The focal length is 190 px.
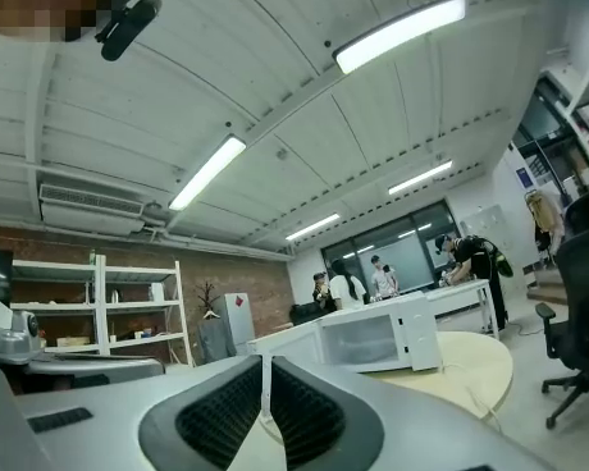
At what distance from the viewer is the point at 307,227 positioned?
3957 mm

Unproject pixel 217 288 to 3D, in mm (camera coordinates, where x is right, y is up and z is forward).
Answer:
(-1513, -1025, 3493)

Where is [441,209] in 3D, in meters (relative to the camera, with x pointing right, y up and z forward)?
(3.475, 0.707, 4.182)

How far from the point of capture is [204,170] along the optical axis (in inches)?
69.21

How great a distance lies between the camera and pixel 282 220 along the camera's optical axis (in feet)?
13.16

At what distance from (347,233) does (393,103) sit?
11.214ft

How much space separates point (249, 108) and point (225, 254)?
3030 millimetres

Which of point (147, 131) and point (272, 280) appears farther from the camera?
point (272, 280)

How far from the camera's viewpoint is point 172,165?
2018mm

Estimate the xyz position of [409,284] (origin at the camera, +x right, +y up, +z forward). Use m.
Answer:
(2.714, -1.073, 4.200)

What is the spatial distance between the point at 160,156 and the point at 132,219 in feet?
3.24

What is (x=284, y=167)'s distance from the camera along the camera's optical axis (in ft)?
8.87

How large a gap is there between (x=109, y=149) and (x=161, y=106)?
767 mm

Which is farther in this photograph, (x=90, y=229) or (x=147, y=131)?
(x=90, y=229)

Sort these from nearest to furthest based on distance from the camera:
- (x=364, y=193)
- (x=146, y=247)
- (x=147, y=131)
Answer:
1. (x=147, y=131)
2. (x=146, y=247)
3. (x=364, y=193)

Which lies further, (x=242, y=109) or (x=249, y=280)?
(x=249, y=280)

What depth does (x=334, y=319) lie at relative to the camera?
0.73 meters

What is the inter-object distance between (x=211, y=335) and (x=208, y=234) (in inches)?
85.08

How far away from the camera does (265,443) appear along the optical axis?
342 mm

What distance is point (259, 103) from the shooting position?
5.613 ft

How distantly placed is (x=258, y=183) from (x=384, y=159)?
2058 mm

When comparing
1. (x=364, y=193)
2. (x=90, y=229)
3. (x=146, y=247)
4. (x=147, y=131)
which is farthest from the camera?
(x=364, y=193)

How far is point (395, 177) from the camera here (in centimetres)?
357.6
